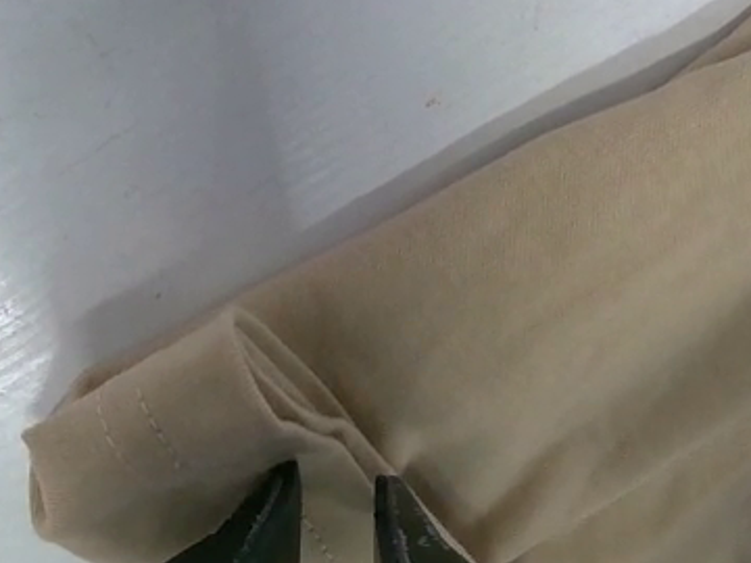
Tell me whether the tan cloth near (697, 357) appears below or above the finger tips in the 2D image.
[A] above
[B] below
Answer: [A] above
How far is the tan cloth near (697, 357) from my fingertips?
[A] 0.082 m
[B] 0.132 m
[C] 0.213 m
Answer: [A] 0.082 m
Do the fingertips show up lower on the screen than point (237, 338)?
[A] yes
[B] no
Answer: [A] yes
